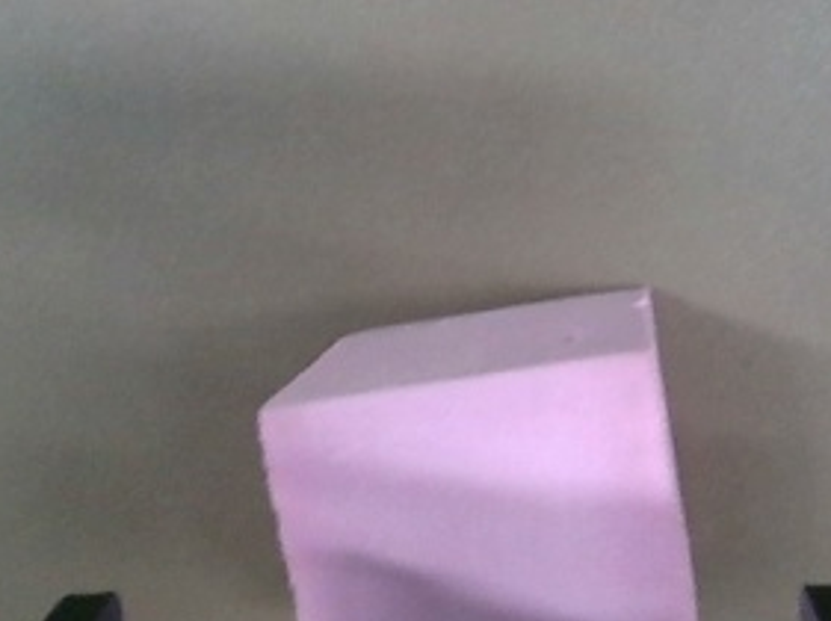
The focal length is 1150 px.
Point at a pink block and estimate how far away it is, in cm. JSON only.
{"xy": [465, 465], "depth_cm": 17.5}
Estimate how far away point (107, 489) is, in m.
0.24
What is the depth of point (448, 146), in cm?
23.0
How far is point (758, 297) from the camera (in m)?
0.23
